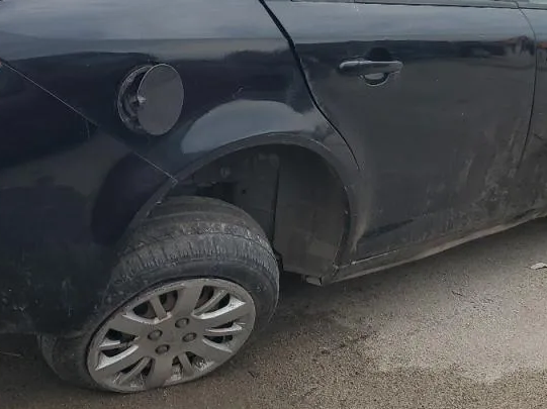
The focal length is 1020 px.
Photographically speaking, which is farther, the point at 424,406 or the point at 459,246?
the point at 459,246

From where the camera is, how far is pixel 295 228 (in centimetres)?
305

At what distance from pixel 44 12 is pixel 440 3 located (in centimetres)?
132

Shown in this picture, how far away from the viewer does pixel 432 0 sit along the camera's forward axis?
3.07 meters

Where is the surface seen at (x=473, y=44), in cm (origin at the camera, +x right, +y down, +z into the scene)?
(61, -49, 311)

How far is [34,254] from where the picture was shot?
7.61ft

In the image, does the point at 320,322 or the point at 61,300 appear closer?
the point at 61,300

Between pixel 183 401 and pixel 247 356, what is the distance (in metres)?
0.33

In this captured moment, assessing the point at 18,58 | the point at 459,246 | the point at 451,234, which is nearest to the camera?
the point at 18,58

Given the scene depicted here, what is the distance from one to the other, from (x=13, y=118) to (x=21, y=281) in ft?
1.28

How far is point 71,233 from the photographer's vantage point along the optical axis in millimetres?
2348

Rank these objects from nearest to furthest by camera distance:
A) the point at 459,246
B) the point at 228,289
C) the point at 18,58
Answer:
1. the point at 18,58
2. the point at 228,289
3. the point at 459,246

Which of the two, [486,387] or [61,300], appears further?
[486,387]

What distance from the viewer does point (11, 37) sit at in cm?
219

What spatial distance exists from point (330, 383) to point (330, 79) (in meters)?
0.90

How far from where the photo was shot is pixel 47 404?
9.17 feet

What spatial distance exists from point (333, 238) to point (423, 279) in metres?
0.87

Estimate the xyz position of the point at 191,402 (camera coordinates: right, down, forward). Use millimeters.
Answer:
(-227, 543, 2867)

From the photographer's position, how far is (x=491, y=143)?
3303 millimetres

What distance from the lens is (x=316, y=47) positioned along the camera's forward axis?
2.70 metres

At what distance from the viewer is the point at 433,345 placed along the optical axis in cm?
331

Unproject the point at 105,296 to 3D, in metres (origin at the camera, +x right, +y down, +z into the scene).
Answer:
(-0.41, 0.22, 2.50)

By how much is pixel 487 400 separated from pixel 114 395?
3.48 feet
